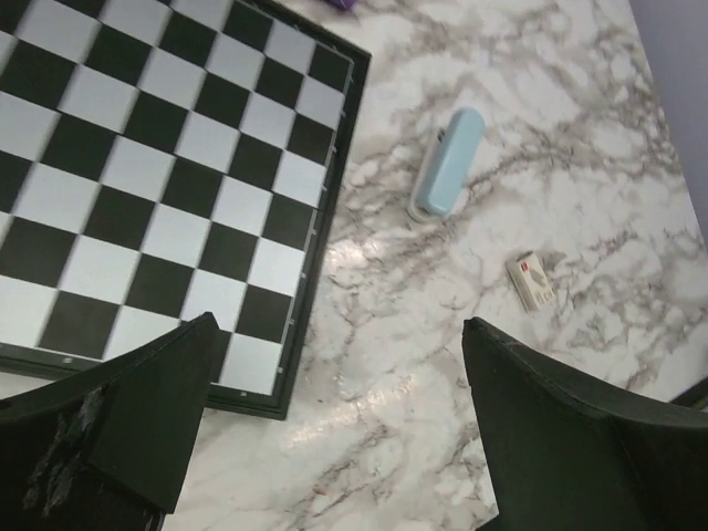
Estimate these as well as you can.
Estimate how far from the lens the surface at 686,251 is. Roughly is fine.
~60 cm
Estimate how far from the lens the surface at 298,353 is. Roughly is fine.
~31 cm
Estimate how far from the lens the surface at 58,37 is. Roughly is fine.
~28 cm
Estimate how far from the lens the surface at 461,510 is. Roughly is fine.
~38 cm
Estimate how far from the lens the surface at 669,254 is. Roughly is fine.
~58 cm
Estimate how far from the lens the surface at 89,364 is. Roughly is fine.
~26 cm
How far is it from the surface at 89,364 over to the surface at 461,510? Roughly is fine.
~32 cm
